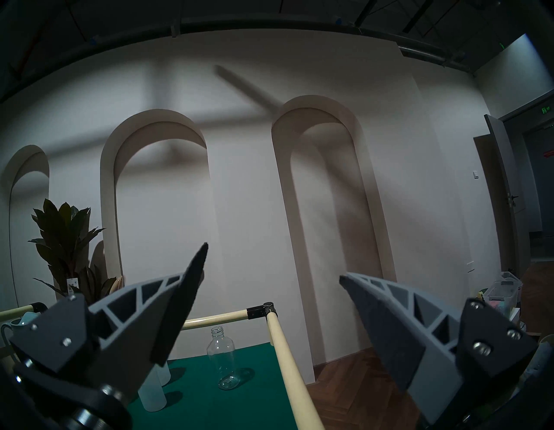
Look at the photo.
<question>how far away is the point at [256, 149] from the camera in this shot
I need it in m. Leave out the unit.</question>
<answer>1.57</answer>
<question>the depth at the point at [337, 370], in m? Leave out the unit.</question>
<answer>1.46</answer>
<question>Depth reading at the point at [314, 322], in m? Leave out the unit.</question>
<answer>1.63</answer>
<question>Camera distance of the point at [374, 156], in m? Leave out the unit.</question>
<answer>1.71</answer>
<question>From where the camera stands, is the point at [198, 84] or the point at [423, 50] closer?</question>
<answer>point at [198, 84]</answer>
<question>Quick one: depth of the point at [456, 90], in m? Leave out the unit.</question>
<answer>2.37</answer>
